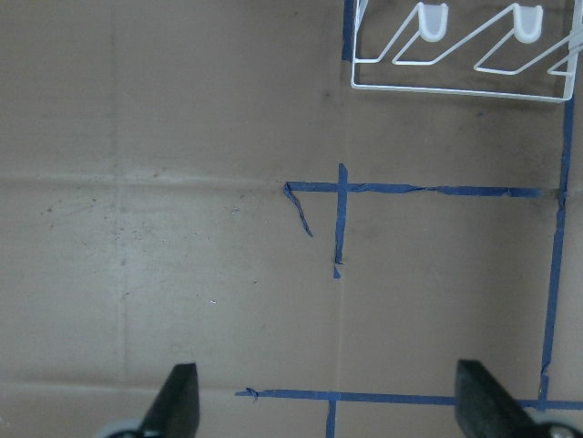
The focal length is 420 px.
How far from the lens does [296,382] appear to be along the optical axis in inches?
19.33

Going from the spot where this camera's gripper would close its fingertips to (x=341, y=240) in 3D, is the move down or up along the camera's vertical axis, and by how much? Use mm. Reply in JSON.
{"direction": "up", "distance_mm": 34}

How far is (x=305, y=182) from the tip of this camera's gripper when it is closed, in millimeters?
322

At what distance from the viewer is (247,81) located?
18.04 inches

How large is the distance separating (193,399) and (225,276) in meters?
0.34

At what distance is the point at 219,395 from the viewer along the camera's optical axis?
1.626 feet

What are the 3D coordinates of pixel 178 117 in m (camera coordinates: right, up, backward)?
(-0.126, 0.111, -0.464)

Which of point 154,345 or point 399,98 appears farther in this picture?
point 154,345

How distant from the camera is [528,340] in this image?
477 millimetres

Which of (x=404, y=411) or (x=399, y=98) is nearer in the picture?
(x=399, y=98)

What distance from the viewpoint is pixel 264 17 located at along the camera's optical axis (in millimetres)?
451

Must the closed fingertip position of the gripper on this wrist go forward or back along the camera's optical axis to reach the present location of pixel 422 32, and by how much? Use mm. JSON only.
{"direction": "forward", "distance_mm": 134}

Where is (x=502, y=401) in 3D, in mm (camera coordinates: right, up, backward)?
(58, -50, -116)

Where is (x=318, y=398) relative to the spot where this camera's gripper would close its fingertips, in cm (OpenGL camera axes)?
(1.7, -15.0, -33.2)

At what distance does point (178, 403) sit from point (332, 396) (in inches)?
16.04

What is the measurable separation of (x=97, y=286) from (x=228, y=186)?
0.626 ft

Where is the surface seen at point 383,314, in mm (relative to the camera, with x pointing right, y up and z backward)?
(101, -108, -479)

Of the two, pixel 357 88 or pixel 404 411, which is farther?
pixel 404 411

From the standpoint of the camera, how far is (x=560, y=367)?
0.48m

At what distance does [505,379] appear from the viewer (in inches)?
19.01

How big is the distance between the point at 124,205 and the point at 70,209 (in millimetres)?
62

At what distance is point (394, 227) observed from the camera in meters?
0.47

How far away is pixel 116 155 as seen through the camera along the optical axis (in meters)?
0.47

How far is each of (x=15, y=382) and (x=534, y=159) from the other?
64.8 centimetres
